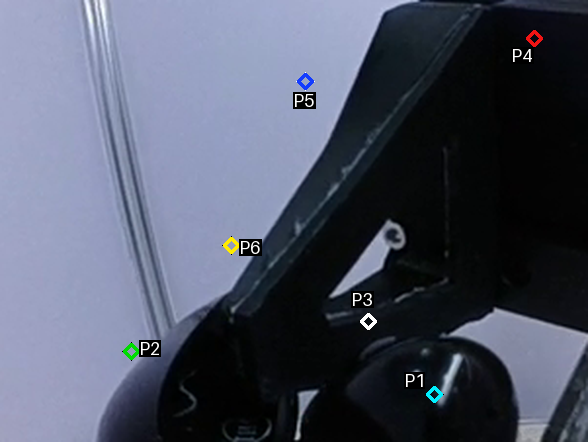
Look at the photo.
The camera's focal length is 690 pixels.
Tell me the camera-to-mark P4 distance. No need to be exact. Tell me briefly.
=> Estimated at 12 centimeters.
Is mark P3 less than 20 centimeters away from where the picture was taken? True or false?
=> True
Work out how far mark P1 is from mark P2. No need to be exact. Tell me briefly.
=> It comes to 95 centimeters.
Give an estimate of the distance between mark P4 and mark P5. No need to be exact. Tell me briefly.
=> About 73 centimeters apart.
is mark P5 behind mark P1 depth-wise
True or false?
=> True
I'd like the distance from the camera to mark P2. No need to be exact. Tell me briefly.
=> Mark P2 sits about 97 centimeters away.
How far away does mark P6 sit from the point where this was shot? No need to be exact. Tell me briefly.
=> Looks like 94 centimeters.
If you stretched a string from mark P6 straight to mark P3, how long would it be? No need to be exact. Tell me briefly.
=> Somewhere around 84 centimeters.
